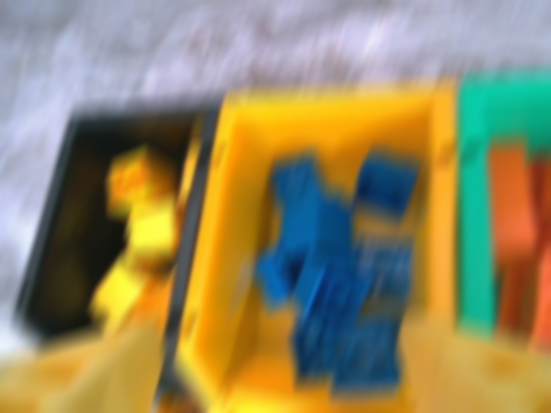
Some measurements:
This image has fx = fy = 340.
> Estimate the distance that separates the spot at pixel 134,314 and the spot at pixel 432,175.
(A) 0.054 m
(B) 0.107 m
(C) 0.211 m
C
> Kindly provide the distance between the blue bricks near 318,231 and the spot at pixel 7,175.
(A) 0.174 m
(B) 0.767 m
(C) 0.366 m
C
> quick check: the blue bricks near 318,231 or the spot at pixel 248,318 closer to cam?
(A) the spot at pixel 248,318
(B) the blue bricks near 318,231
B
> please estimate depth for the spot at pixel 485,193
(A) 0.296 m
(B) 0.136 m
B
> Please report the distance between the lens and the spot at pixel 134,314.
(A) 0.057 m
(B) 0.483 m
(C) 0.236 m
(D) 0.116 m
C
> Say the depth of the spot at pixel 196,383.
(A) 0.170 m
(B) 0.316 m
A
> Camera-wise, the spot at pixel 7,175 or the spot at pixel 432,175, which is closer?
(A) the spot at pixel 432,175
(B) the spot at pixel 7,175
A
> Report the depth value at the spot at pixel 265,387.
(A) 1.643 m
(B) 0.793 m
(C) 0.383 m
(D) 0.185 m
D
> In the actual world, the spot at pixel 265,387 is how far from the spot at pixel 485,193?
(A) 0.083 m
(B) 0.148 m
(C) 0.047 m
B
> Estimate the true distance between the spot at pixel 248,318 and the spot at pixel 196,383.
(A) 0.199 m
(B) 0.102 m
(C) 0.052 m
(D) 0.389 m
C
